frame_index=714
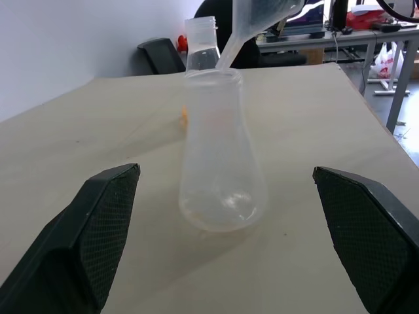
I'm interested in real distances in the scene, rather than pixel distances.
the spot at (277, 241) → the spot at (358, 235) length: 0.153 m
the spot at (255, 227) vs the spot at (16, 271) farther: the spot at (255, 227)
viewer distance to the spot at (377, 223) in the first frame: 0.066 m
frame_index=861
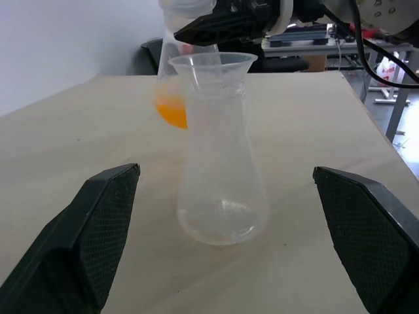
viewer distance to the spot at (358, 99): 0.531 m
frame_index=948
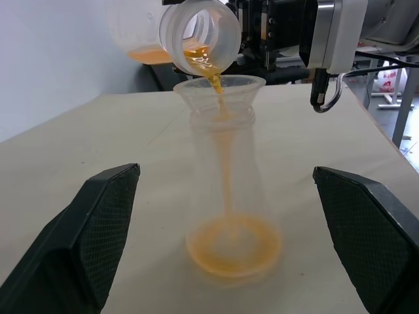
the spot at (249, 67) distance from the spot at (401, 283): 0.175 m
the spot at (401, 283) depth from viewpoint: 0.059 m
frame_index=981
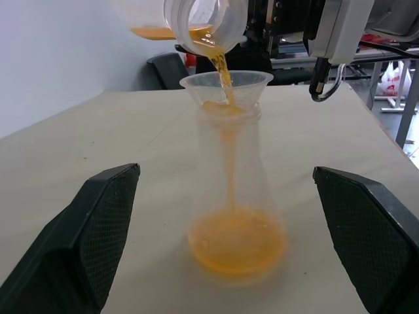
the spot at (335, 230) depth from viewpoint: 0.084 m
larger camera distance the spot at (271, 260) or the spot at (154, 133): the spot at (154, 133)
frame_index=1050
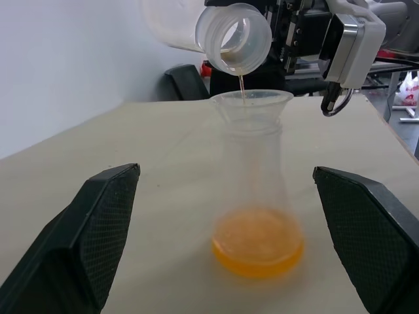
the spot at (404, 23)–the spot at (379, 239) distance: 0.248 m
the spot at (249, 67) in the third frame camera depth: 0.202 m
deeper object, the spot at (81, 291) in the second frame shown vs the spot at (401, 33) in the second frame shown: the spot at (401, 33) in the second frame shown
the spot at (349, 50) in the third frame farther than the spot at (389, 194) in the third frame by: 0.085 m
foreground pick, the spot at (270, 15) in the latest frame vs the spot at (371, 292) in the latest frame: the spot at (371, 292) in the latest frame
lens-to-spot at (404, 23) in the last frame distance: 0.224 m
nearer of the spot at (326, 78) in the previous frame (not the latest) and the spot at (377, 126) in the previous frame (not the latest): the spot at (326, 78) in the previous frame (not the latest)
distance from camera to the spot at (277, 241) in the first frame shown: 0.217 m
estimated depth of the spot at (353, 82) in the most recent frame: 0.180 m
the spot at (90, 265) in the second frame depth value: 0.062 m
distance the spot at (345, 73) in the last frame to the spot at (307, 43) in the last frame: 0.040 m
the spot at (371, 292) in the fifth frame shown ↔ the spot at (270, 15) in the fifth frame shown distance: 0.195 m
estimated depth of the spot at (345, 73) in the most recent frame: 0.180 m
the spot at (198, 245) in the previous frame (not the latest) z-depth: 0.241 m
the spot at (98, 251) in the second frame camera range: 0.065 m
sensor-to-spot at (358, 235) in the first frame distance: 0.073 m
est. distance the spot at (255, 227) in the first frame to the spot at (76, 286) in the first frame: 0.189 m
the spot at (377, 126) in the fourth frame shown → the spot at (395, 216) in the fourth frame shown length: 0.475 m
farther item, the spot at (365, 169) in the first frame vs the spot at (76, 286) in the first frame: the spot at (365, 169) in the first frame
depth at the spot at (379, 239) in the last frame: 0.065 m
